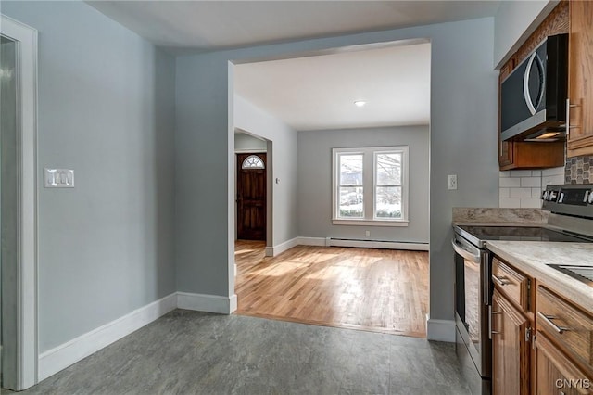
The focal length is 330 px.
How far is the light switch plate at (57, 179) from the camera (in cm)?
211.7
